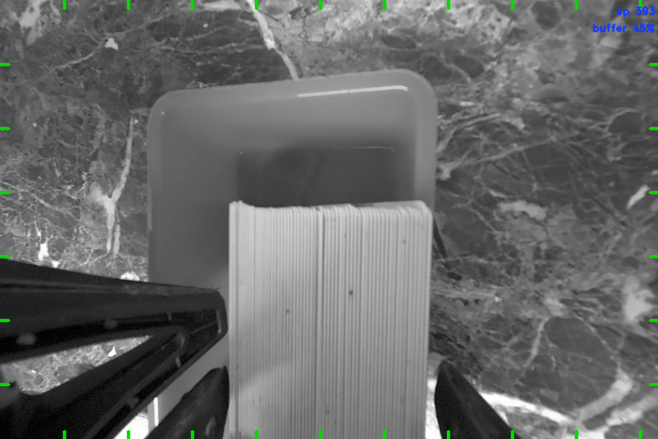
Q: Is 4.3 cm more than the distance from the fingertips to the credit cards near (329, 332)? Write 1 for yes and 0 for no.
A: 1
